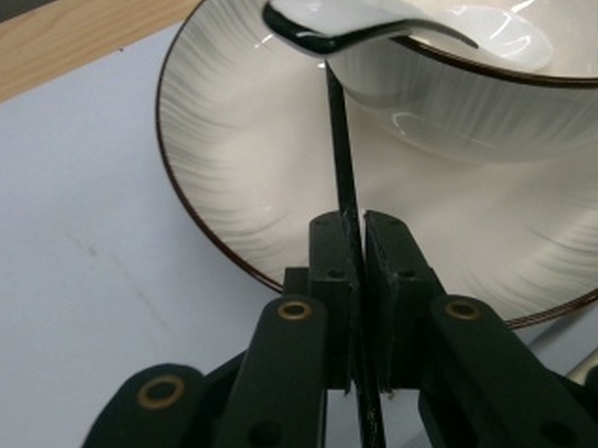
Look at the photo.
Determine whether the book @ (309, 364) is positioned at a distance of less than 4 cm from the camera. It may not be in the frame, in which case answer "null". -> null
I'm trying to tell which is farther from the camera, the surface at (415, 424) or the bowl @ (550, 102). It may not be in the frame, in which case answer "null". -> Looks like the surface at (415, 424).
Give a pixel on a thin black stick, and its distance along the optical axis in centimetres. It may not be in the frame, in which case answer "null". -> (340, 139), 12.0 cm
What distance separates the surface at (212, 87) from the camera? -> Estimated at 16.1 cm.
